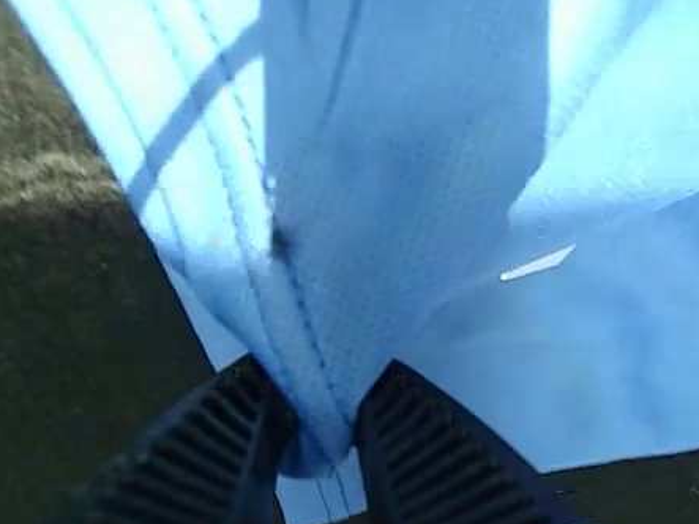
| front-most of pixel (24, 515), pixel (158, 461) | pixel (158, 461) |
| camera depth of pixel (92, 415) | 19.8cm |
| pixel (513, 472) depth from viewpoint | 9.3cm |
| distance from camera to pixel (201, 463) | 9.7cm |
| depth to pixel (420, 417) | 10.7cm |
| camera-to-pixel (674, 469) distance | 22.3cm |
